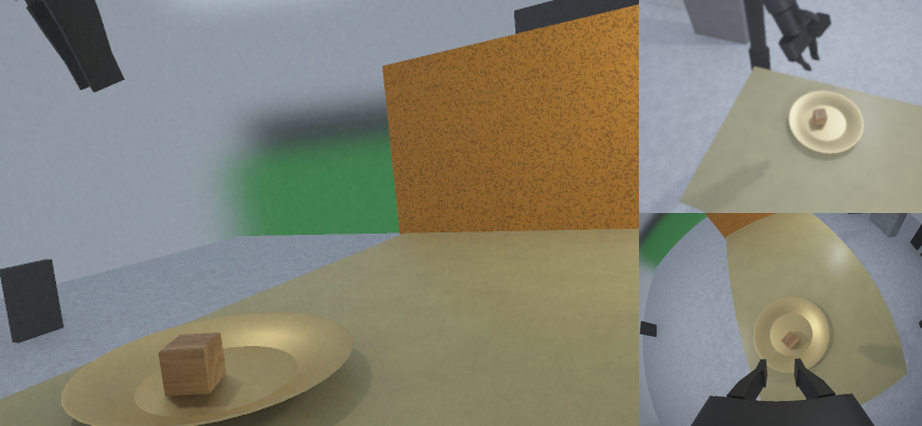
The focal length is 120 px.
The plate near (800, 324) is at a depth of 38.6 cm.
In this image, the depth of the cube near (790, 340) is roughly 34.3 cm.
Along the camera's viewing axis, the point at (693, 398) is 112.2 cm out.
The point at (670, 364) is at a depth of 135.9 cm.
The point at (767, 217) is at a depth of 58.0 cm.
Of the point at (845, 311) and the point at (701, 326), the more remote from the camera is the point at (701, 326).
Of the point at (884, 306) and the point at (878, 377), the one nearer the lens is the point at (878, 377).
